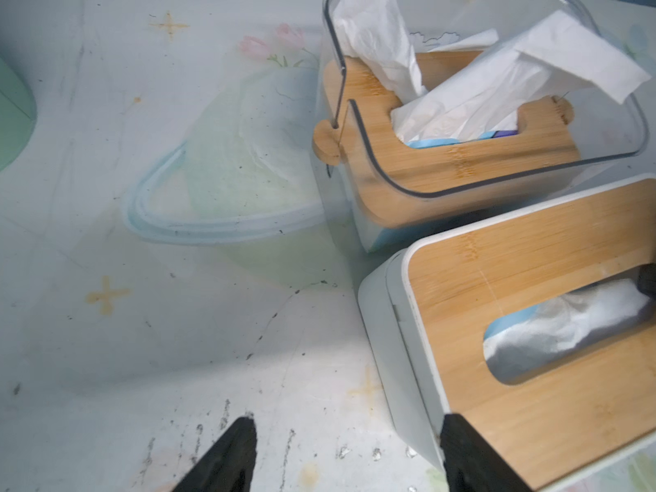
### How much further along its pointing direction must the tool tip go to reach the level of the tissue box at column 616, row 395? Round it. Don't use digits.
four centimetres

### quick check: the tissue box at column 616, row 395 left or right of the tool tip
right

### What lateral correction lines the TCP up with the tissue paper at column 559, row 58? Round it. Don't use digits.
nine centimetres right

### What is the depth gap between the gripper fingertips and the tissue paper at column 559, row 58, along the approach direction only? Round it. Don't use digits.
nine centimetres

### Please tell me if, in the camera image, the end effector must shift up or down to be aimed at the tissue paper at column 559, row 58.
up

